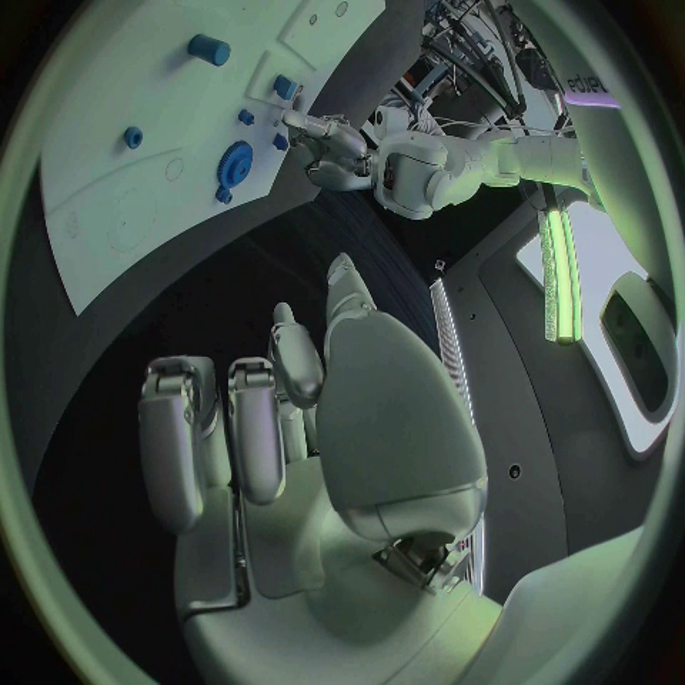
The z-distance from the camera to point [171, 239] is two hundred four millimetres.
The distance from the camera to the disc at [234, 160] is one hundred ninety-five millimetres.
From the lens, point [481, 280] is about one thousand eight hundred ninety-five millimetres away.
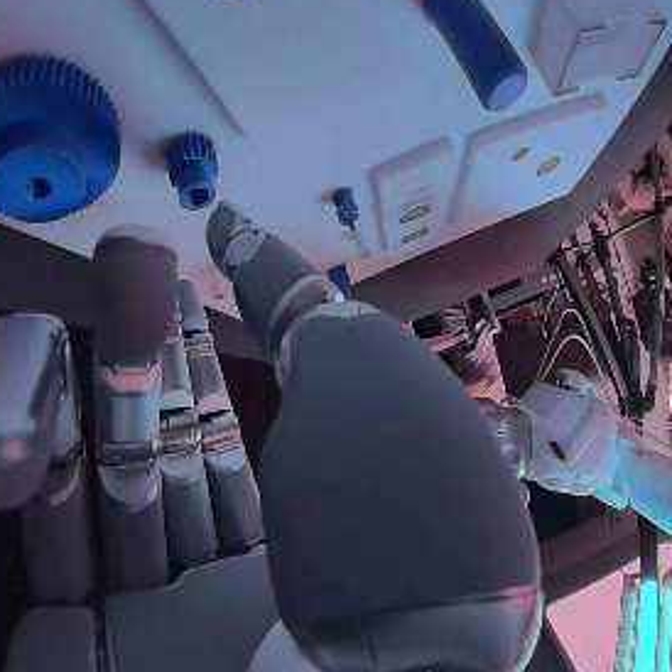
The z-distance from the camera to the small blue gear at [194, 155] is one hundred fifteen millimetres.
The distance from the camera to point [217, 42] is eighty millimetres.
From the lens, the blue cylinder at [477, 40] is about eighty millimetres away.
